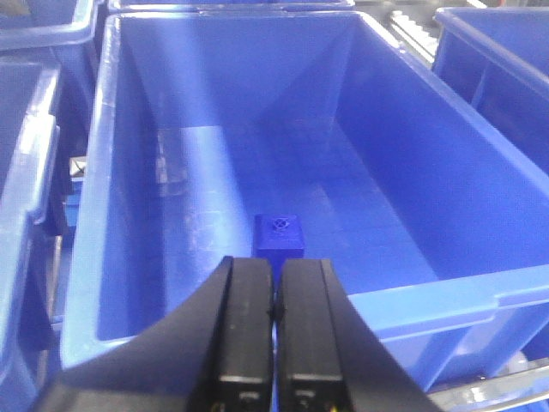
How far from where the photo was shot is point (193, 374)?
0.06 m

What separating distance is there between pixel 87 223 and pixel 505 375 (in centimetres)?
37.0

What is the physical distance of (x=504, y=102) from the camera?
54.5 centimetres

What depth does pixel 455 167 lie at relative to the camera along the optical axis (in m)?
0.42

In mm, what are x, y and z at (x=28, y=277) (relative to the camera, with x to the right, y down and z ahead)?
(-165, 63, 299)

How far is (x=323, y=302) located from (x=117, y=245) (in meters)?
0.24

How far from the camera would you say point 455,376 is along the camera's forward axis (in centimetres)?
35.7

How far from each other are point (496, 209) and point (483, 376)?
14.4 centimetres

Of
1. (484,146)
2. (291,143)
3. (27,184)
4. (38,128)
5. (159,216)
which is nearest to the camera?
(27,184)

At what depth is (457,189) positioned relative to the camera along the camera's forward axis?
42.2 centimetres

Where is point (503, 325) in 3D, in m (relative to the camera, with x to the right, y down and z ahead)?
(0.167, 0.097, 0.301)

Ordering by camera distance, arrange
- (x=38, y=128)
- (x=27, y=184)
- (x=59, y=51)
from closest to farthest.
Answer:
(x=27, y=184), (x=38, y=128), (x=59, y=51)

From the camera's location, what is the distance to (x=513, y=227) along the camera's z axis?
1.175ft

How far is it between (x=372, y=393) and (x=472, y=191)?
0.38 meters

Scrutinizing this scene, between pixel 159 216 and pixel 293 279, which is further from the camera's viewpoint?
pixel 159 216

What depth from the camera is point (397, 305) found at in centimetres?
24.0

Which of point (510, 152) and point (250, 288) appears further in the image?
point (510, 152)

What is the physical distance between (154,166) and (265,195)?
6.20 inches

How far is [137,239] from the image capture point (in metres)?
0.41

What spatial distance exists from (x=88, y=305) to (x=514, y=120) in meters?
0.53

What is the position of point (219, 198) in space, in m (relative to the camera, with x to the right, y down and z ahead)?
(-0.058, 0.014, 0.541)

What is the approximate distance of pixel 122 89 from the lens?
441 mm

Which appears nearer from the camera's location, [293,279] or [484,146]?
[293,279]
